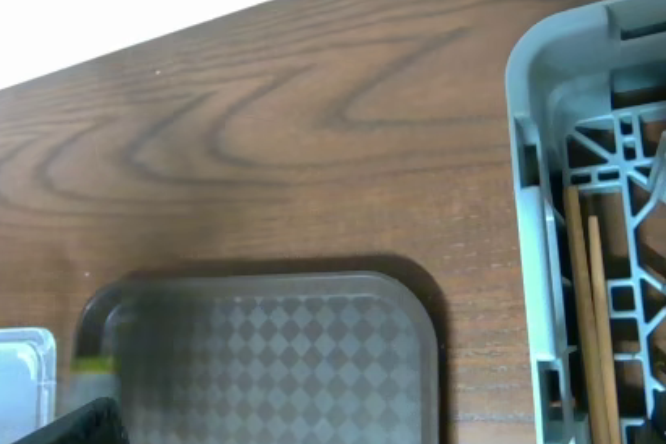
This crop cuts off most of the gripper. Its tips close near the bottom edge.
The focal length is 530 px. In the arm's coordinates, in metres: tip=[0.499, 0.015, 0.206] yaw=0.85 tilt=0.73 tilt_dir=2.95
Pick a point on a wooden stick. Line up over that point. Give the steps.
Wooden stick: pixel (601, 316)
Where the gripper would land: (537, 378)
Error right in the picture ≈ 0.035 m
Error up in the picture ≈ 0.032 m
Picture right, in the arm's axes = (cos(yaw), sin(yaw)) = (cos(0.85), sin(0.85)) = (0.660, 0.751)
Picture up, in the arm's axes = (-sin(yaw), cos(yaw)) = (-0.751, 0.660)
Move = error right × picture right + error up × picture up = 0.035 × (0.660, 0.751) + 0.032 × (-0.751, 0.660) = (-0.001, 0.047) m
Goal = tip + move = (0.499, 0.015) + (-0.001, 0.047) = (0.498, 0.062) m
Length of the move = √((-0.001)² + 0.047²) = 0.047 m
Lined up already (within 0.02 m)? 0.047 ≥ 0.02, so no
